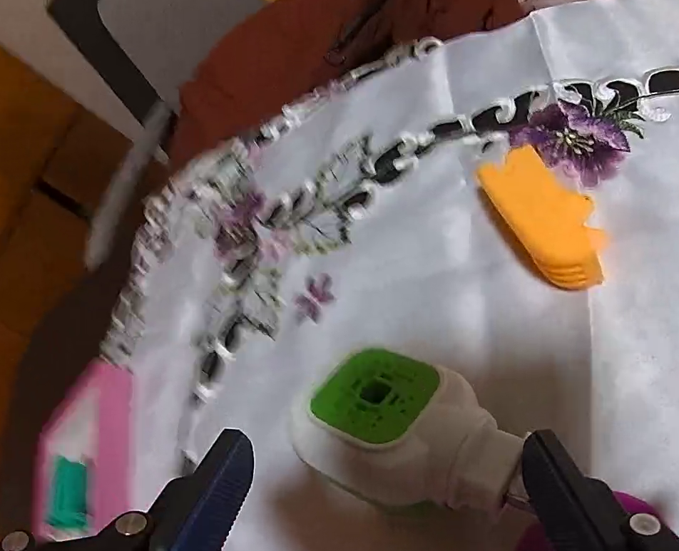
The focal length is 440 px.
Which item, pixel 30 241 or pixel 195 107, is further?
pixel 30 241

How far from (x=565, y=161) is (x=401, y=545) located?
179 millimetres

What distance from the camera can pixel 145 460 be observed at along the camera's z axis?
0.270 metres

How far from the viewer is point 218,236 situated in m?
0.342

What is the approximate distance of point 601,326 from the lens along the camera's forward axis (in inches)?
5.39

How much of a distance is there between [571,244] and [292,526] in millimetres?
163

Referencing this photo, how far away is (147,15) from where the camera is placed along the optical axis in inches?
31.37

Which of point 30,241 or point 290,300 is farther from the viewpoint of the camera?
point 30,241

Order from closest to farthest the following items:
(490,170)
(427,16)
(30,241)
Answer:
(490,170) → (427,16) → (30,241)

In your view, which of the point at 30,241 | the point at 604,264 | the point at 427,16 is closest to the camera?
the point at 604,264

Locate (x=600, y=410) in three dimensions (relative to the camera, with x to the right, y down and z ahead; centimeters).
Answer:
(8.7, 4.4, 12.3)

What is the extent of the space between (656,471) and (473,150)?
0.567ft

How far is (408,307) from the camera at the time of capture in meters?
0.193

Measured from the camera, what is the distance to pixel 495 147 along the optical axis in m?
0.205

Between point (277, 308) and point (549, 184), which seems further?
point (277, 308)

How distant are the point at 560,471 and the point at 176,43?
103.5cm

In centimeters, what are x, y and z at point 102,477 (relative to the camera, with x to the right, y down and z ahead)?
(-16.8, 13.3, 24.7)

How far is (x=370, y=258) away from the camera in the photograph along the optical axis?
0.221 m

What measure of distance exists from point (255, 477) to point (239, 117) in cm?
50.9

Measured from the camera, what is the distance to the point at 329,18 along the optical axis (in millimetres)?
518

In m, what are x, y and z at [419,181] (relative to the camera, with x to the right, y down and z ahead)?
(0.042, -0.051, 0.227)

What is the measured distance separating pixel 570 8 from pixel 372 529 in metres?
0.325

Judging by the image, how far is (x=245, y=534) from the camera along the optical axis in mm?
183
